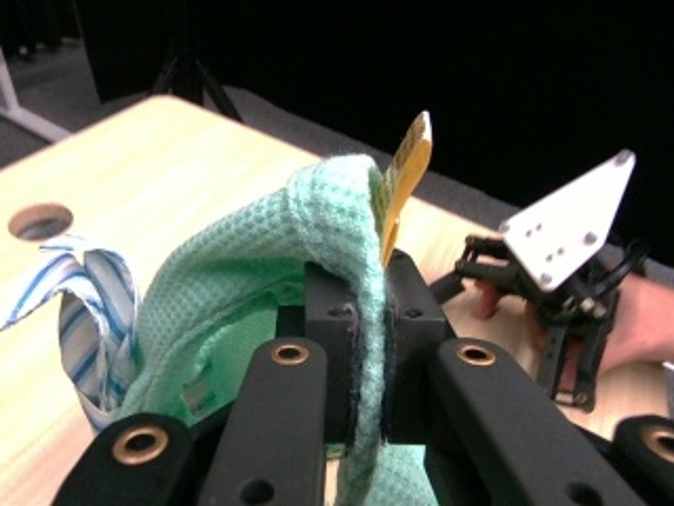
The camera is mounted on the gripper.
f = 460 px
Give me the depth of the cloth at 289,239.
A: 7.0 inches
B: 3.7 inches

B: 3.7 inches

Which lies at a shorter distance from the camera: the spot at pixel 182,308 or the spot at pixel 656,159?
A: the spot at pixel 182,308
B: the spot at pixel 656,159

A: the spot at pixel 182,308

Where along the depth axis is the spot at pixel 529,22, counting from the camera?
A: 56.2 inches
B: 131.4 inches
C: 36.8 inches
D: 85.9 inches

C: 36.8 inches

